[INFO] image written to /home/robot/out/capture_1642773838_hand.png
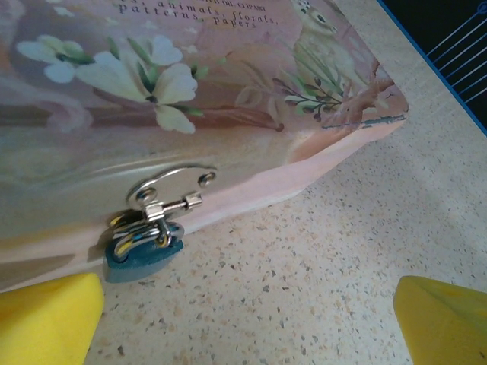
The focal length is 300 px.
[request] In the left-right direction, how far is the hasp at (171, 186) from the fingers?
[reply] left: 0.019 m
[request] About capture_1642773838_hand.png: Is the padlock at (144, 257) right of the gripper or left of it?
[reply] left
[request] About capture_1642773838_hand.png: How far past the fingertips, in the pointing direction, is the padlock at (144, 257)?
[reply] 0.005 m
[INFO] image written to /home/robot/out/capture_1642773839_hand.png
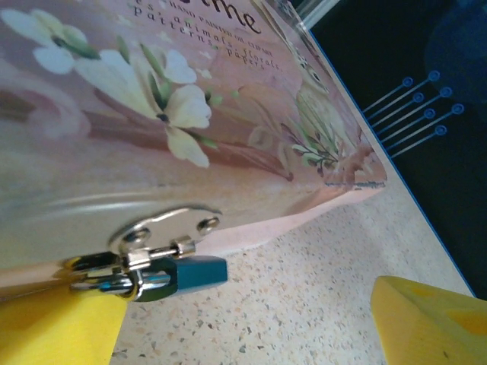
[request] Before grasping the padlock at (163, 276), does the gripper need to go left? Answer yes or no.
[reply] yes
